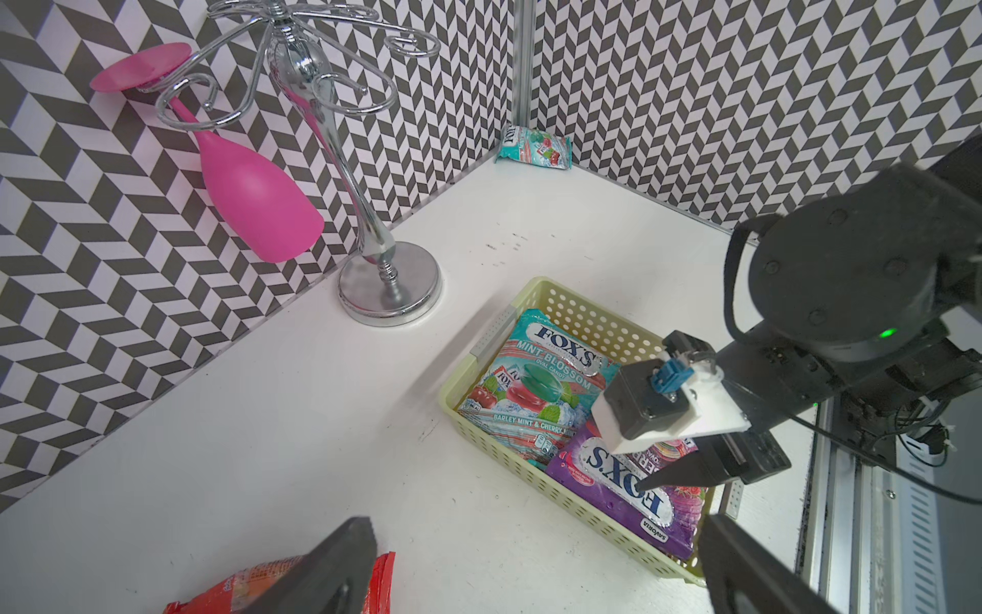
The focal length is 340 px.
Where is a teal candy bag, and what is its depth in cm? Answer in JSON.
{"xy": [537, 148], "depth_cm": 69.7}
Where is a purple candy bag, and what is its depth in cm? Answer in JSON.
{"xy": [660, 514], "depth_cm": 31.7}
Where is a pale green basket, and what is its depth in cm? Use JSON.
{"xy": [591, 323], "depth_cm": 44.2}
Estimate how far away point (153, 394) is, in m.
0.412
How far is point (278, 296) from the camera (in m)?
0.492
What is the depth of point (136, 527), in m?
0.344
